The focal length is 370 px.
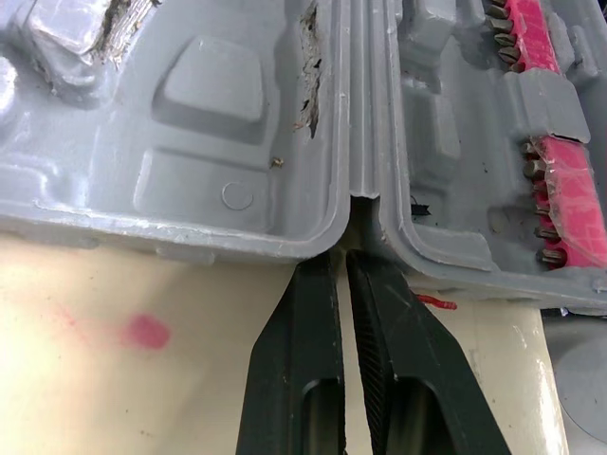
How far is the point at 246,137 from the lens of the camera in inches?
3.88

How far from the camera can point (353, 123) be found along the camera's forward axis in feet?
0.32

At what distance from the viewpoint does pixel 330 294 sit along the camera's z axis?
0.245 feet

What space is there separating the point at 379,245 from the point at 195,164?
4.9cm

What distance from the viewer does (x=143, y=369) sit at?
0.08 metres

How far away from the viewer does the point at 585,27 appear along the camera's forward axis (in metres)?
0.16

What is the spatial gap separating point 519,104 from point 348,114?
75 mm

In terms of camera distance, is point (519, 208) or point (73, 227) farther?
point (519, 208)

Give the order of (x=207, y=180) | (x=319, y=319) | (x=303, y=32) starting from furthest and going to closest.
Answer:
(x=303, y=32), (x=207, y=180), (x=319, y=319)

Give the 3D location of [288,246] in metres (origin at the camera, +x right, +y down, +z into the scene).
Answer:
(-0.004, 0.004, 0.078)

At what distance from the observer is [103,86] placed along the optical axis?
0.09 meters

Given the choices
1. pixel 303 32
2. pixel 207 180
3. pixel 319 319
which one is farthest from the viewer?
pixel 303 32

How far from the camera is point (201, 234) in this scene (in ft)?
0.24

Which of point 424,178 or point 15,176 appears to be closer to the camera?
point 15,176

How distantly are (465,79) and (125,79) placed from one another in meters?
0.12

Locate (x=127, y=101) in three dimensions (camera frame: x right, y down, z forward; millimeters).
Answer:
(-44, -31, 92)

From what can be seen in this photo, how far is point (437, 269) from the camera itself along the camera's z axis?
3.38 inches

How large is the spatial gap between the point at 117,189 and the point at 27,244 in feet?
0.07

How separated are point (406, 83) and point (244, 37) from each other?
0.06 m

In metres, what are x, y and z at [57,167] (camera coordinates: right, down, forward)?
(-0.052, -0.013, 0.077)

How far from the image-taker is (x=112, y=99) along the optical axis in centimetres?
9.0

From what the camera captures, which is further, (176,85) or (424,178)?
(424,178)

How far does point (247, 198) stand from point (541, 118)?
4.14 inches
